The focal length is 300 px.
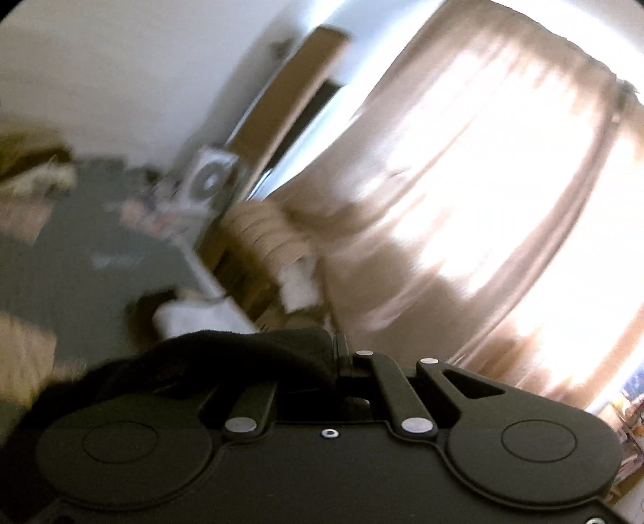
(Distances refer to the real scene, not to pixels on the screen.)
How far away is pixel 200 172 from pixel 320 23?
4.031ft

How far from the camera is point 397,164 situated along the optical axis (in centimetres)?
130.9

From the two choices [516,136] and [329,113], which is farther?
[329,113]

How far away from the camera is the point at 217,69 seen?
1297 mm

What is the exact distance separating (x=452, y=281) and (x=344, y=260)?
51.4 centimetres

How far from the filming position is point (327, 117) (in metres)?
1.512

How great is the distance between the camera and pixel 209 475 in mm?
45

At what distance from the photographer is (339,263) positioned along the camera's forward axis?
1.428m

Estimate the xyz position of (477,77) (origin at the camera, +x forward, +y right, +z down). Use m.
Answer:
(1.106, 0.735, -0.918)

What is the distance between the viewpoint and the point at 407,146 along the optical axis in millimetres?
1279

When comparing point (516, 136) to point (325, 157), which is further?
point (325, 157)

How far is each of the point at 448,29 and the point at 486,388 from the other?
1.767 metres

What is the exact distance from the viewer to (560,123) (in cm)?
96.7

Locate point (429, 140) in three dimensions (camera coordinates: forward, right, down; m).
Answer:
(1.236, 0.474, -0.576)

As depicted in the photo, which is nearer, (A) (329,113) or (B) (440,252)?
(B) (440,252)

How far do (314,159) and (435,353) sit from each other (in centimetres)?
112.4

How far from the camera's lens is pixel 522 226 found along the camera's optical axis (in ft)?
3.653

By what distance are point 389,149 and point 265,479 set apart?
1430 millimetres

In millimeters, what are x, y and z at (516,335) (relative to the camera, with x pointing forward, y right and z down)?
(1161, 881, 325)

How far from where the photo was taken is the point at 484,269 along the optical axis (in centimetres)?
119.6

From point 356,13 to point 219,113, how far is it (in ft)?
3.437
